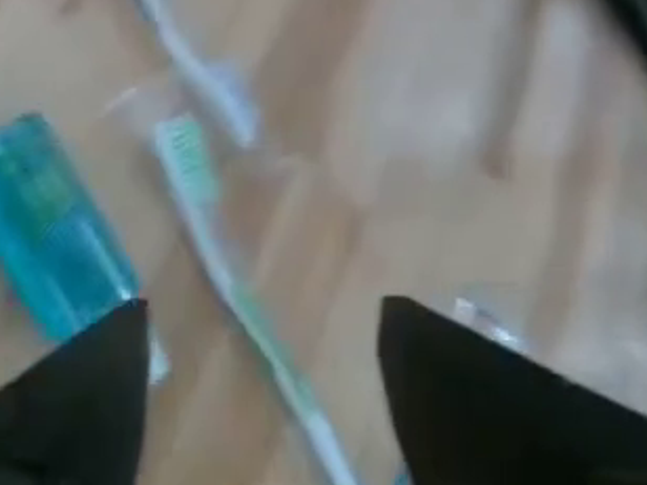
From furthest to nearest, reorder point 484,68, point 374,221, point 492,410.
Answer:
point 484,68, point 374,221, point 492,410

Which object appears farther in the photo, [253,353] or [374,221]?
[374,221]

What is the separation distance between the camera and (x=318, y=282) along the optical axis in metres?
0.292

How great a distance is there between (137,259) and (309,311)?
3.28 inches

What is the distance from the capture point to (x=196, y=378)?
244 mm

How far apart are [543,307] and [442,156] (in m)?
0.115

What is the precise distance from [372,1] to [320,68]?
58 mm

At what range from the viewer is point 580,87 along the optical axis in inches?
19.09

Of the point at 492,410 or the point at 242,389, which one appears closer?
the point at 492,410

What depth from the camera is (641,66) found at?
1.842ft

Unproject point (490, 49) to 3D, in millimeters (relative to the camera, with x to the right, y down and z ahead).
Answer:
(95, -113, 412)

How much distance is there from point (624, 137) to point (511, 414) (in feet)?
1.637

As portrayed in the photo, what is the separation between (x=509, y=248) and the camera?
1.306 ft

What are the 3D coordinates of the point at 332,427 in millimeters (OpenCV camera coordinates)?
(3, 76, 289)

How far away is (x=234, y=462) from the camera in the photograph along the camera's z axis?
0.251 m

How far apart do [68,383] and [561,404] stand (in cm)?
5.2

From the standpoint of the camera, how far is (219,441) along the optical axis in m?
0.248

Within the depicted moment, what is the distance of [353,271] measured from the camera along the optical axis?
0.308 metres

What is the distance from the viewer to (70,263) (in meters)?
0.199

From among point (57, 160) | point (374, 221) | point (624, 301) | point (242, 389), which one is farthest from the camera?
point (624, 301)

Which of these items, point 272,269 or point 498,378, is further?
point 272,269

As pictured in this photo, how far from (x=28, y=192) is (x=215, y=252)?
0.265 feet

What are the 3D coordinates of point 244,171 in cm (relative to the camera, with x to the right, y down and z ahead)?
(-3.2, -2.9, 27.0)
